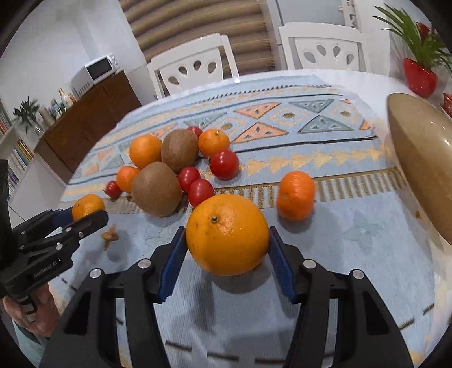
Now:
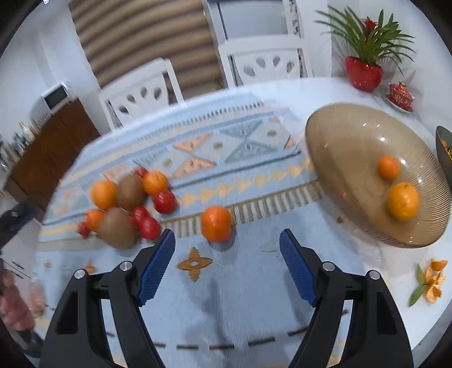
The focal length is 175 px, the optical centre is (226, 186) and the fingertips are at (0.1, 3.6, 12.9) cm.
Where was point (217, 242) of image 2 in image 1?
[292, 220]
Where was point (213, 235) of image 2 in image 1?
[293, 209]
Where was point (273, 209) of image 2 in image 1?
[355, 190]
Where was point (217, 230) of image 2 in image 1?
[302, 203]
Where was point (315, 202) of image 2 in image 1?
[395, 191]
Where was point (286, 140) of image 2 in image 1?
[361, 122]
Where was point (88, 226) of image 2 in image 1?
[118, 185]
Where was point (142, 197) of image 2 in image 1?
[194, 158]
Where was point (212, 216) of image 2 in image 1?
[296, 183]
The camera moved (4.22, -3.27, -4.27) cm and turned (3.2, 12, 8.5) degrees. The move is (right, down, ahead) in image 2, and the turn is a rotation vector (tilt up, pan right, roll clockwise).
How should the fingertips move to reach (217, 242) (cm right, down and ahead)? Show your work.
In image 1: (292, 220)
Lens distortion: too large to triangulate
Depth ≈ 18.5 cm
Right of the camera ≈ -1.0 cm
Down from the camera ≈ 6.1 cm
From the fingertips = (right, down, depth) - fingertips = (-1.0, 6.1, 18.5) - (0.1, 3.6, 12.9) = (-1.1, 2.5, 5.6) cm
Would closing now pinch that exact spot? no
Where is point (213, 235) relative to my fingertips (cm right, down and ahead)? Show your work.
In image 1: (293, 209)
Lens distortion: too large to triangulate
Depth ≈ 17.8 cm
Right of the camera = (x - centre x) × depth / focal length = (213 - 226) × 17.8 / 175 = -1.3 cm
Down from the camera = (y - centre y) × depth / focal length = (235 - 186) × 17.8 / 175 = 5.0 cm
From the fingertips = (right, down, depth) - fingertips = (-1.3, 5.0, 17.8) - (0.1, 3.6, 12.9) = (-1.4, 1.4, 4.9) cm
Would closing now pinch that exact spot? no
